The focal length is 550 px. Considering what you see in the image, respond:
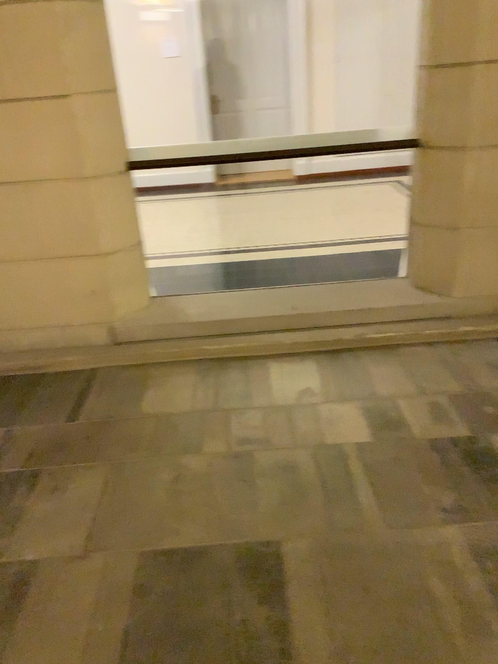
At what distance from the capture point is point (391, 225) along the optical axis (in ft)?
14.7

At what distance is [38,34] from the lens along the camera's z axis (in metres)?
2.52

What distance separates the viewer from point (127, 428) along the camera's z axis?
94.1 inches

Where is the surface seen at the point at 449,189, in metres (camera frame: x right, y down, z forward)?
(1.05, -0.71, 2.90)

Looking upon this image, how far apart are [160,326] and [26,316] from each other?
0.77m

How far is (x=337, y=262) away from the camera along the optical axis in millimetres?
4176

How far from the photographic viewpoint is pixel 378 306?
3.08 m

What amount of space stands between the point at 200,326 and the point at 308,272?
1.31 meters

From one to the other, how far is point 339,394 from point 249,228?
257 centimetres

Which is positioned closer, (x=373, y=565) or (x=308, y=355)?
(x=373, y=565)

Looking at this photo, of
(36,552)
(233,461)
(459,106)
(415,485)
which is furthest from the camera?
(459,106)

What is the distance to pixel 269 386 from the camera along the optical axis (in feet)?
8.61

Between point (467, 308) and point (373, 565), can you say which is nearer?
point (373, 565)

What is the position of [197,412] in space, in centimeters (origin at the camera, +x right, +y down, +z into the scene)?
(-23, 39, 246)

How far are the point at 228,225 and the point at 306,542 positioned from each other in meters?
3.51

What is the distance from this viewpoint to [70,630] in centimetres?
152

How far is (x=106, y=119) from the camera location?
2.74 meters

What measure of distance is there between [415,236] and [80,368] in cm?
199

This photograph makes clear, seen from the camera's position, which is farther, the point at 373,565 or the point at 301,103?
the point at 301,103

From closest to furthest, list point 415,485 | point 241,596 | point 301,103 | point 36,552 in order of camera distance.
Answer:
point 241,596 < point 36,552 < point 415,485 < point 301,103

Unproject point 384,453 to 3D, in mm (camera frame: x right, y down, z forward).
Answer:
(519, 493, 2105)

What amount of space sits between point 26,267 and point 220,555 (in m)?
1.97

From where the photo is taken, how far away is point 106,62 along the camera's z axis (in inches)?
104
